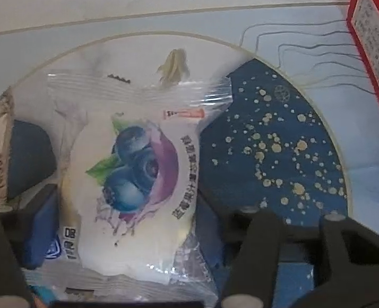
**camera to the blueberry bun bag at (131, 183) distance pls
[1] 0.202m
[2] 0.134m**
2

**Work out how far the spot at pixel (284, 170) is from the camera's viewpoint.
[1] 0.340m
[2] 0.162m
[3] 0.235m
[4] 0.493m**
3

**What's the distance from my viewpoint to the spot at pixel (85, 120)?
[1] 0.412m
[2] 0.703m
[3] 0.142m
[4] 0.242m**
3

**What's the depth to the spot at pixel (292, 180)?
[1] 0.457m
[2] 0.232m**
2

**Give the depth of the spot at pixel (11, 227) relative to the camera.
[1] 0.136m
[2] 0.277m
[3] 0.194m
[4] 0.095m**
4

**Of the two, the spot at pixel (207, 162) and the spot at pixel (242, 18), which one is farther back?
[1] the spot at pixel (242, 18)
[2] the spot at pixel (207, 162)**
1

